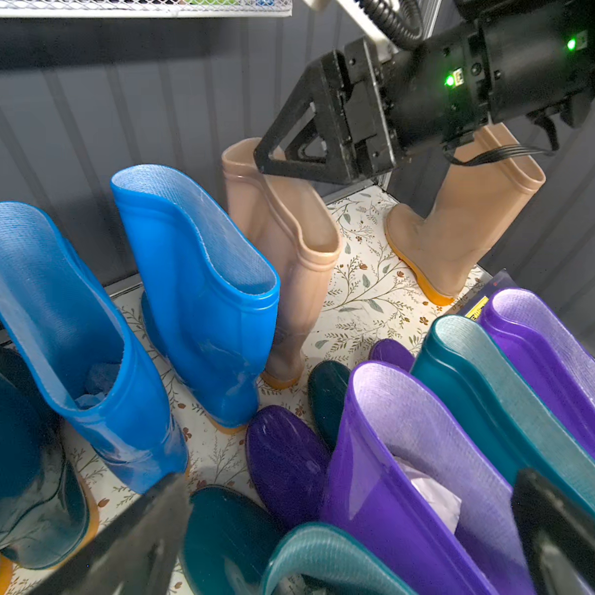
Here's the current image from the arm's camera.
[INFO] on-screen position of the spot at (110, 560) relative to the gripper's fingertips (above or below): below
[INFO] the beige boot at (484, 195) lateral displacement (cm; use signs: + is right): 18.9
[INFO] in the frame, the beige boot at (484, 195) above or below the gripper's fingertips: above
